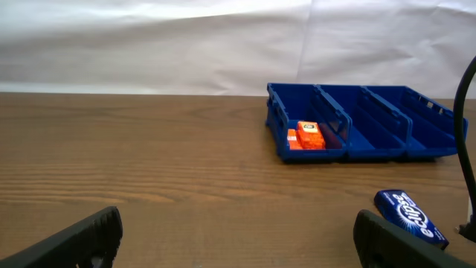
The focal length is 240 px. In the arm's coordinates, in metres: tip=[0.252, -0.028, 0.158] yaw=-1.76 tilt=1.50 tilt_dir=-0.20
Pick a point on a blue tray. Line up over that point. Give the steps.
Blue tray: pixel (377, 121)
Spot straight below the gripper: below the picture
Error right in the picture: about 0.247 m
Error up in the picture: about 0.336 m
Picture right, in the arm's axes = (cos(yaw), sin(yaw)) = (cos(-1.76), sin(-1.76)) = (-0.188, -0.982)
Picture up, in the arm's axes = (-sin(yaw), cos(yaw)) = (0.982, -0.188)
Move = error right * picture right + error up * picture up = 0.247 * (-0.188, -0.982) + 0.336 * (0.982, -0.188) = (0.284, -0.306) m
Target = tip + move = (0.252, -0.028) + (0.284, -0.306) = (0.536, -0.334) m
Distance to move = sqrt(0.284^2 + (-0.306)^2) = 0.417 m
Lined up before the move (within 0.02 m)? 0.417 >= 0.02, so no
